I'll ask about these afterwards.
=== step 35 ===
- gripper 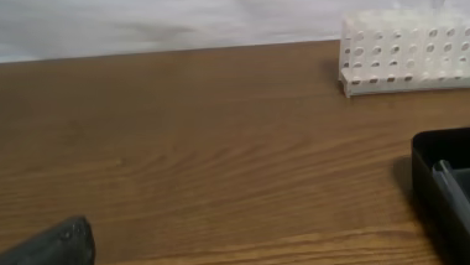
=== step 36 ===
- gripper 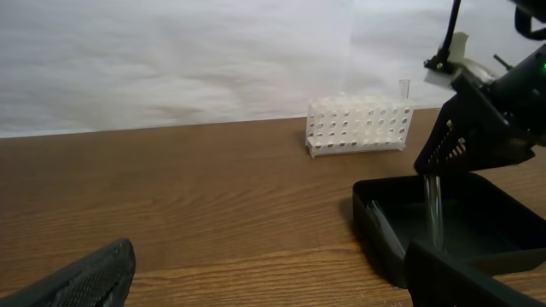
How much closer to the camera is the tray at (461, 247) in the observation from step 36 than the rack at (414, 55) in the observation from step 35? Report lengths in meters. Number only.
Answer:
0.168
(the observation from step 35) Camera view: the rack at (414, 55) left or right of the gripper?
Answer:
right
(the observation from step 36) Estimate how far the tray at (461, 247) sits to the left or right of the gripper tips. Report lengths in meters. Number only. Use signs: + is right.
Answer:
+0.218
